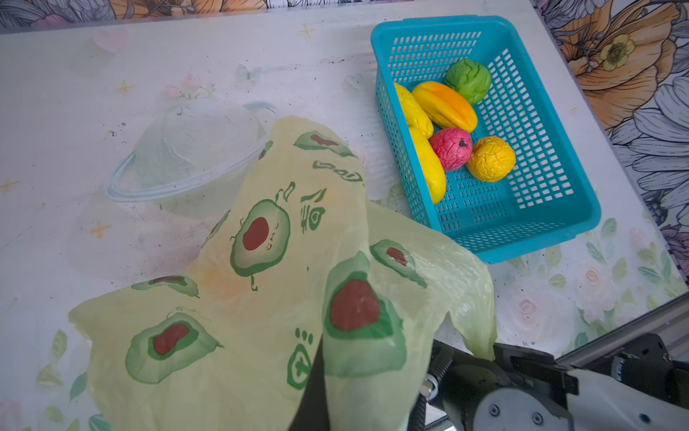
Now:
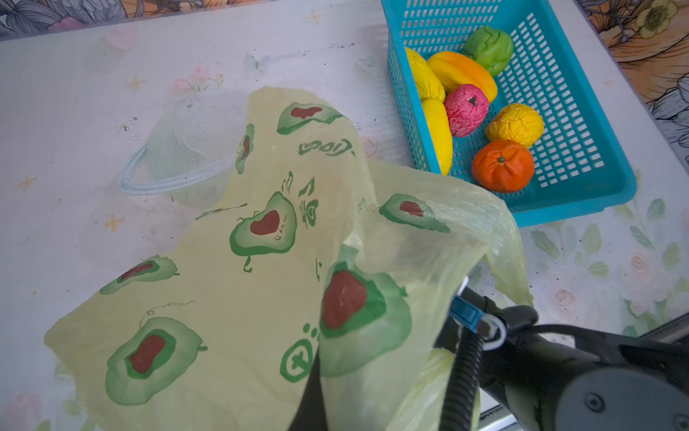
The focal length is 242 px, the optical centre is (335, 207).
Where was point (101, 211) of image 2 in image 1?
[87, 217]
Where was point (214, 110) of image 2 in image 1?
[205, 119]
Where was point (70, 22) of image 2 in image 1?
[55, 19]
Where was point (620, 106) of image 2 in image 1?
[583, 133]
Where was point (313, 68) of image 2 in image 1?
[304, 82]
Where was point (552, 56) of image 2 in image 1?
[526, 91]
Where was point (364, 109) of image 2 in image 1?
[351, 125]
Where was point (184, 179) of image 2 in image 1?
[173, 187]
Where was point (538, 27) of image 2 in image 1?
[513, 63]
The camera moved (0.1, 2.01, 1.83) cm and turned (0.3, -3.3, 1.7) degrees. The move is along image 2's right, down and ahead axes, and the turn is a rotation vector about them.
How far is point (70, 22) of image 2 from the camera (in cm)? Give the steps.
Same point in image 1: (55, 19)
Lens distortion: small, but non-square pixels can throw off triangulation
Depth by eye: about 42.7 cm
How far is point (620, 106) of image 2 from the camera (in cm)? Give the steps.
Same point in image 1: (583, 133)
Lens distortion: small, but non-square pixels can throw off triangulation
Depth by eye: about 47.1 cm
